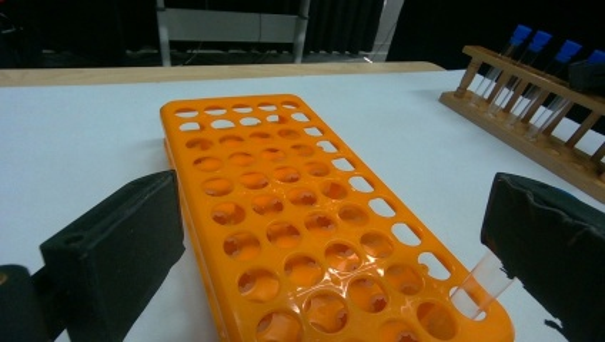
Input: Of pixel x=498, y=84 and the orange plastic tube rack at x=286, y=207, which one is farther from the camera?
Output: My answer is pixel x=498, y=84.
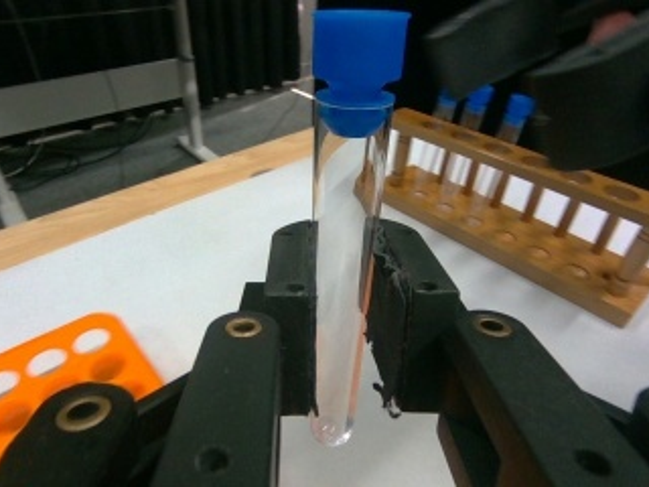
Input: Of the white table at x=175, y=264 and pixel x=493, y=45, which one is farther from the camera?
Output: My answer is the white table at x=175, y=264.
